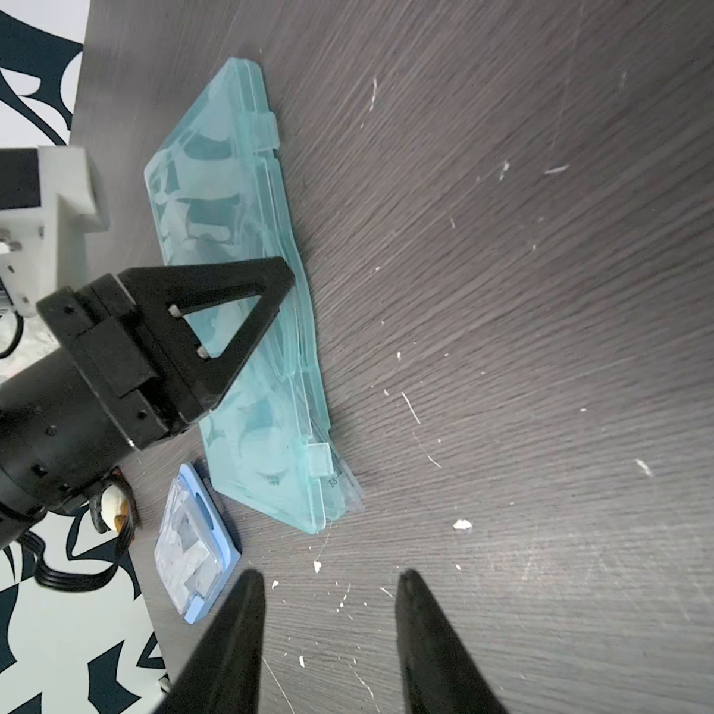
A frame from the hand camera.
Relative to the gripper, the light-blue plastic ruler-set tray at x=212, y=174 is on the left.
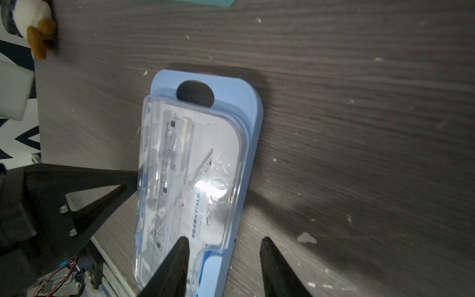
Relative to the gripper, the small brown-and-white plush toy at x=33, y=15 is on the left.
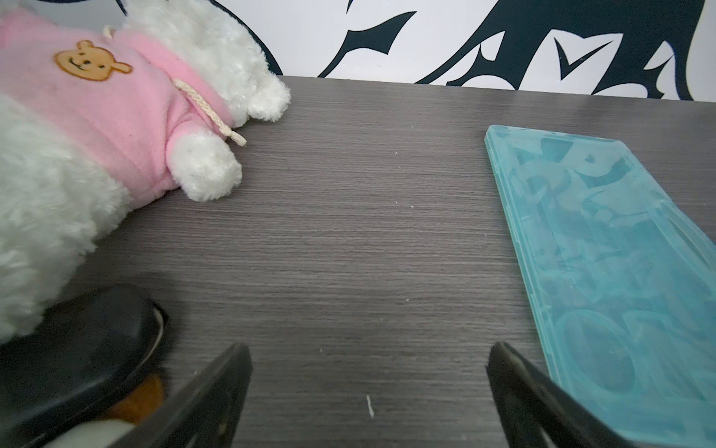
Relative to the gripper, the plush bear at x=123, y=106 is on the left.
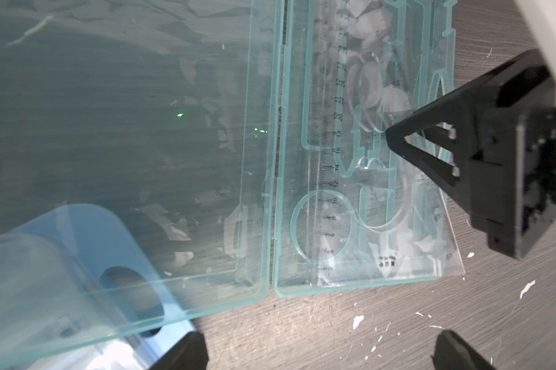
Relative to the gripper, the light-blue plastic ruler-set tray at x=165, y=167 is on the left.
